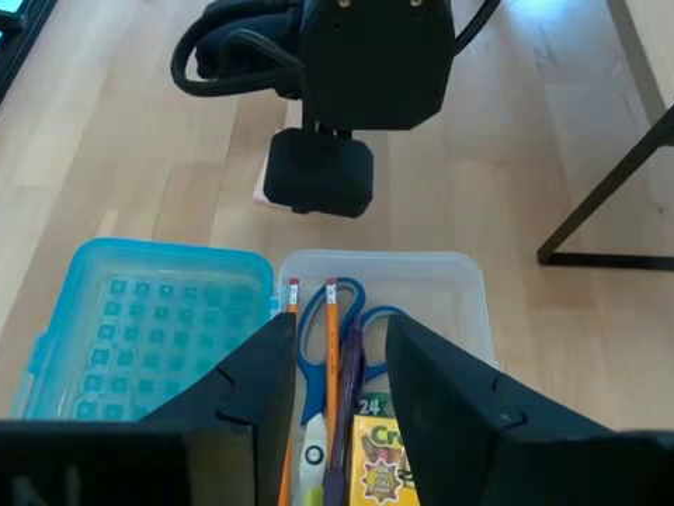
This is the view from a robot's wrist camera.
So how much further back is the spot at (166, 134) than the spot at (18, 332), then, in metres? 0.096 m
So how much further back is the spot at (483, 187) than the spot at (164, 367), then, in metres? 0.087 m
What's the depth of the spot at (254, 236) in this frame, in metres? 0.355 m
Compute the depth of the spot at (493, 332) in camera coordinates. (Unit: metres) 0.319 m
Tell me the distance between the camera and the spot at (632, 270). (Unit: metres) 0.343 m
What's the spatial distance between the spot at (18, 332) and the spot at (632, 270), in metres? 0.448 m
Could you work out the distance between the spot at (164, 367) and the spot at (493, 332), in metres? 0.223 m
